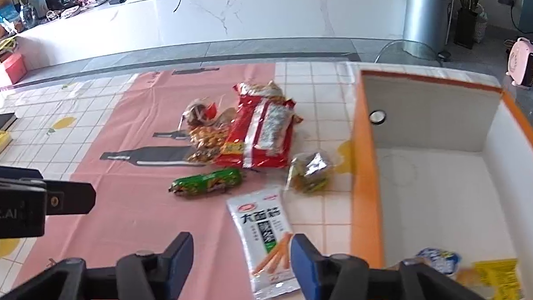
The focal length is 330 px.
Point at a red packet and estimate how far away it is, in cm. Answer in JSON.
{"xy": [261, 130], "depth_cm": 41.1}
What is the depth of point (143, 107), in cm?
58.2
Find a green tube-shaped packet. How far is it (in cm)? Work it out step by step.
Location: (206, 183)
Endpoints: (169, 191), (242, 175)
Apparent size = sqrt((242 - 169)^2 + (191 - 175)^2) = 75 px
Actual size ≈ 9.4 cm
Distance from the camera = focal length * actual size / apparent size = 330 * 9.4 / 75 = 41.4 cm
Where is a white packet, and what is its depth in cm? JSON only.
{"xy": [266, 239], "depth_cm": 34.3}
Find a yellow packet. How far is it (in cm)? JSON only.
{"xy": [498, 277], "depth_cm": 25.7}
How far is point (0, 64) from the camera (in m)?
1.713
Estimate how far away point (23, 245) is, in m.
0.368
